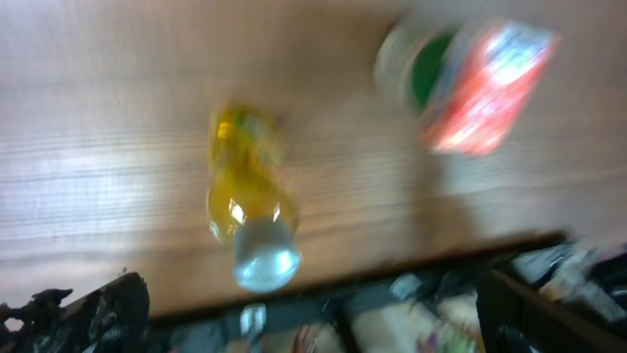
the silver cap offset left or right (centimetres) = left: 2
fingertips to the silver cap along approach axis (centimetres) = 4
